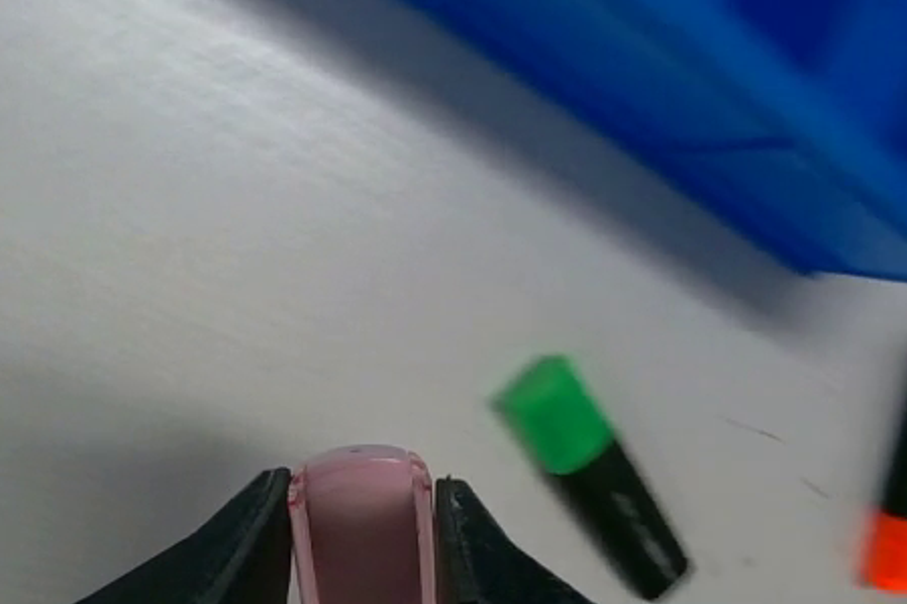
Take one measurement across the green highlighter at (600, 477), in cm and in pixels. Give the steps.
Physical size ≈ 2.5 cm
Edges: (566, 502), (627, 458)
Size in pixels = √((627 - 566)² + (502 - 458)²) = 75 px
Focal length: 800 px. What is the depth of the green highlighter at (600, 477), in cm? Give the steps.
Depth = focal length × physical size / size in pixels = 800 × 2.5 / 75 = 26.7 cm
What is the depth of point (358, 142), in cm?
23.0
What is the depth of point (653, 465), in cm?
29.0
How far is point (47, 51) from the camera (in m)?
0.201
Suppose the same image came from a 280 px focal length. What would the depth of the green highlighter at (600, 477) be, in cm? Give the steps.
Depth = focal length × physical size / size in pixels = 280 × 2.5 / 75 = 9.3 cm
